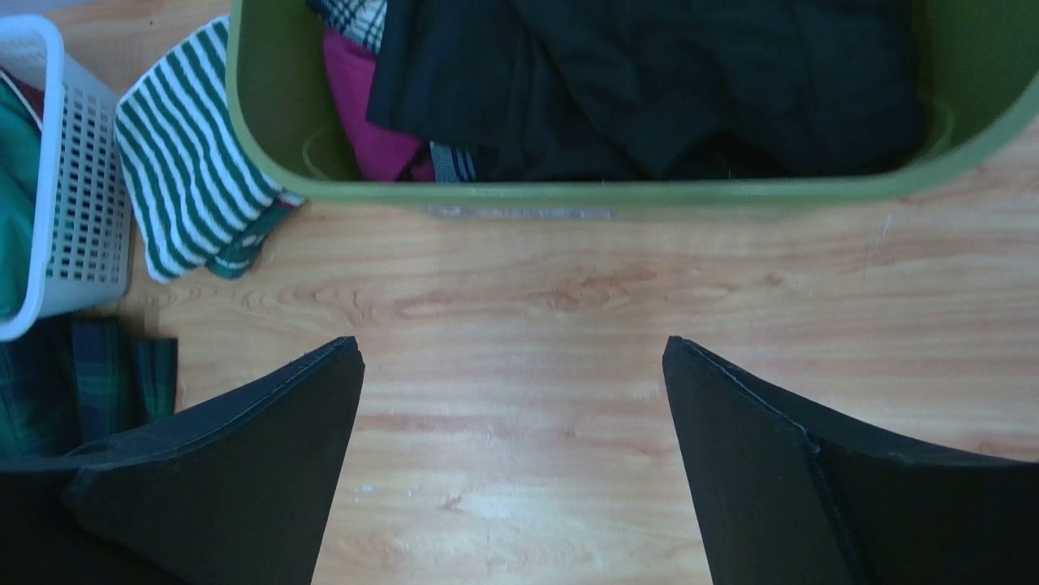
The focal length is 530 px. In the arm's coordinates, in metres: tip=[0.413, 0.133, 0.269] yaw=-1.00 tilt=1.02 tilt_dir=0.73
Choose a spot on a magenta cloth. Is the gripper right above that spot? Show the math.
Magenta cloth: pixel (361, 127)
Where the gripper would land: (598, 352)
Offset right in the image ≈ -0.131 m
Offset up in the image ≈ 0.139 m
Image right, in the arm's axes = (cos(yaw), sin(yaw)) = (cos(-1.00), sin(-1.00)) = (0.540, -0.841)
Image up, in the arm's axes = (-sin(yaw), cos(yaw)) = (0.841, 0.540)
Move = offset right * image right + offset up * image up = -0.131 * (0.540, -0.841) + 0.139 * (0.841, 0.540) = (0.046, 0.185) m
Target = tip + move = (0.413, 0.133) + (0.046, 0.185) = (0.459, 0.318) m
Distance to move = sqrt(0.046^2 + 0.185^2) = 0.191 m
Lined up (within 0.02 m)? 0.191 >= 0.02, so no
